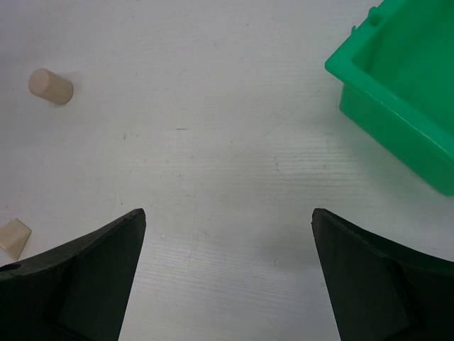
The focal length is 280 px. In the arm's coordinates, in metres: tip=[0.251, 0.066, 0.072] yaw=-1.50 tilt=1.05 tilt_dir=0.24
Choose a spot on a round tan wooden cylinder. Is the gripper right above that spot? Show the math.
Round tan wooden cylinder: at (46, 84)
Going straight down, the gripper lands at: (260, 211)
Gap right in the picture ~ -0.208 m
Gap up in the picture ~ 0.125 m
Picture right, in the arm's axes = (cos(yaw), sin(yaw)) = (cos(-1.50), sin(-1.50)) = (0.071, -0.997)
Picture up, in the arm's axes = (-sin(yaw), cos(yaw)) = (0.997, 0.071)
Move = gap right * picture right + gap up * picture up = -0.208 * (0.071, -0.997) + 0.125 * (0.997, 0.071) = (0.110, 0.216) m
Target = tip + move = (0.251, 0.066) + (0.110, 0.216) = (0.361, 0.282) m
Length of the move = sqrt(0.110**2 + 0.216**2) = 0.242 m
Lined up (within 0.02 m)? 0.242 >= 0.02, so no
